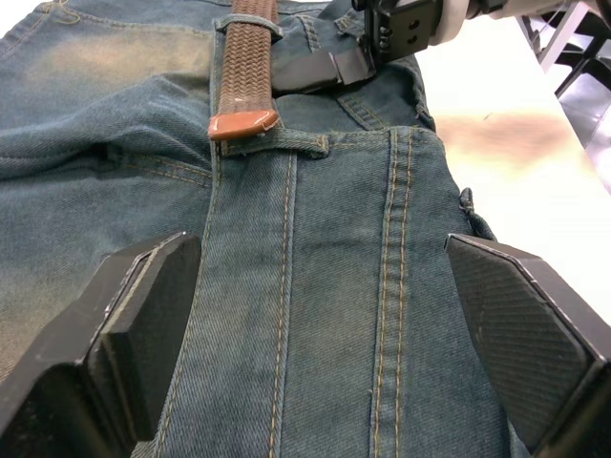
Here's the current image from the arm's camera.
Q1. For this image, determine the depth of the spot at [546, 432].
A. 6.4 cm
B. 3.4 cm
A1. A

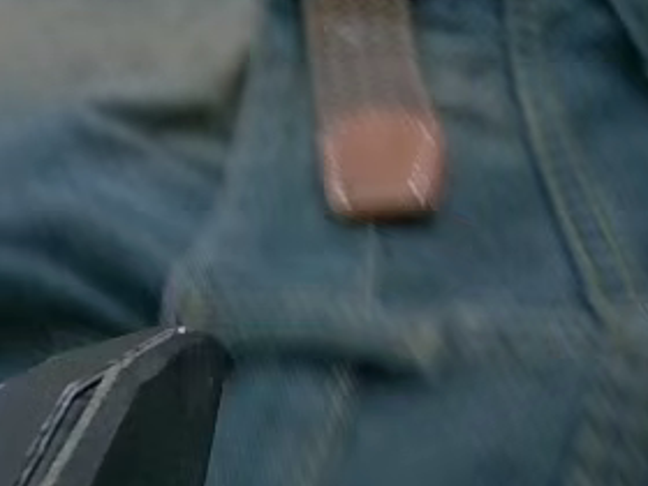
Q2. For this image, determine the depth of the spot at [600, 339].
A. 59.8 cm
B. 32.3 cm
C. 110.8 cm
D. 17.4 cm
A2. D

